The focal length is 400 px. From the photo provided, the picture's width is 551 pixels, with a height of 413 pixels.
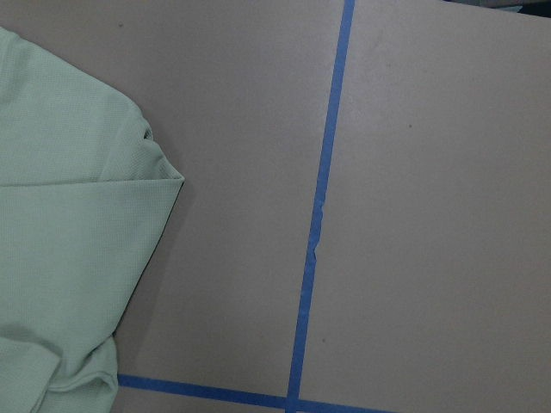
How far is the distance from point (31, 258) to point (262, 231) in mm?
205

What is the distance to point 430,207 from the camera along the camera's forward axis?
0.37 m

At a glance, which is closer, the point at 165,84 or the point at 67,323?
the point at 67,323

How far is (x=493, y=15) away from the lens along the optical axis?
15.72 inches

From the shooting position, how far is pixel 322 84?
15.10 inches

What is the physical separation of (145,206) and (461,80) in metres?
0.33

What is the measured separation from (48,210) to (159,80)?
0.515 feet

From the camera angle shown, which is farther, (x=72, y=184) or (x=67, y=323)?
(x=72, y=184)

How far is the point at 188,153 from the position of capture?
371 mm

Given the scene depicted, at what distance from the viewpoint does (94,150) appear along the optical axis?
36.9 cm

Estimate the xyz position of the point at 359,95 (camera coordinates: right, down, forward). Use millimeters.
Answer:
(80, -106, 383)

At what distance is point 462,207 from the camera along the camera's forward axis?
37.2 cm

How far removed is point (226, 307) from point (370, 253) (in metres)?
0.14

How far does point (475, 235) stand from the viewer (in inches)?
14.51

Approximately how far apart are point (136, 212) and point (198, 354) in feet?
0.45

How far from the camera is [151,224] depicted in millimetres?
360

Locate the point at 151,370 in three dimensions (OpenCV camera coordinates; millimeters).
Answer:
(-107, 142, 342)

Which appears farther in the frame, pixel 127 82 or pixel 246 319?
pixel 127 82

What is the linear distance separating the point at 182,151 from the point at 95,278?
13.6 cm

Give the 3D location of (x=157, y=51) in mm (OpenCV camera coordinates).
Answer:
(-115, -148, 383)

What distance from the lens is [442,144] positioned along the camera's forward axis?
1.244 feet
